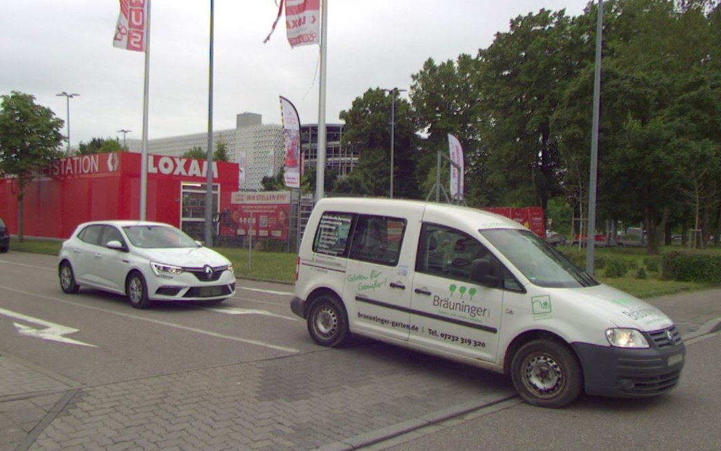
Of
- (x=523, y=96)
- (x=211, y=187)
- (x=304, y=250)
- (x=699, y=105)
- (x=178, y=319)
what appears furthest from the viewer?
(x=523, y=96)

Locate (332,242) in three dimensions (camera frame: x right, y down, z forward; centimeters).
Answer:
(-38, 21, 859)

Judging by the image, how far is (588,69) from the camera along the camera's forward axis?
1714 inches

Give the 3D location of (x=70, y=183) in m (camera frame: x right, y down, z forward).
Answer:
(-12.34, -1.75, 27.24)

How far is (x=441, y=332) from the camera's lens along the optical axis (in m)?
7.21

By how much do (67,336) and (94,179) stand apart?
1945 cm

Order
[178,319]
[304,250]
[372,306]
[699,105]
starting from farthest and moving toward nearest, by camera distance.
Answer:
[699,105]
[178,319]
[304,250]
[372,306]

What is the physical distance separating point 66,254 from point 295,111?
42.9ft

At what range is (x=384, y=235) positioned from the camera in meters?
9.57

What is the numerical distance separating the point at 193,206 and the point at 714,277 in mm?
18299

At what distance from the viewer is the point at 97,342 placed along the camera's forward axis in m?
7.84

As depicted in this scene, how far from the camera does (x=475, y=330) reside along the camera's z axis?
6975 millimetres

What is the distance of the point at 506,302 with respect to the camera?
6821 millimetres

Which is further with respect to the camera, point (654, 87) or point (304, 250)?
point (654, 87)

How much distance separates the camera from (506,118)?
241 ft

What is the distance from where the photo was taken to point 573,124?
4222 cm

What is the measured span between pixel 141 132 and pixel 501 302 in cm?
1757

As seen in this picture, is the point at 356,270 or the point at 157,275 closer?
the point at 356,270

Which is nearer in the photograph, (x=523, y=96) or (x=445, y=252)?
(x=445, y=252)

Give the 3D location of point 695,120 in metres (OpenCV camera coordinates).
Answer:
(17.87, -5.45, 39.69)

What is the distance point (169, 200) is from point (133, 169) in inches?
81.1

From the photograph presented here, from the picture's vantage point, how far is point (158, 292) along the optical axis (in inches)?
418

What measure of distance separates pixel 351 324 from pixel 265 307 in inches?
161
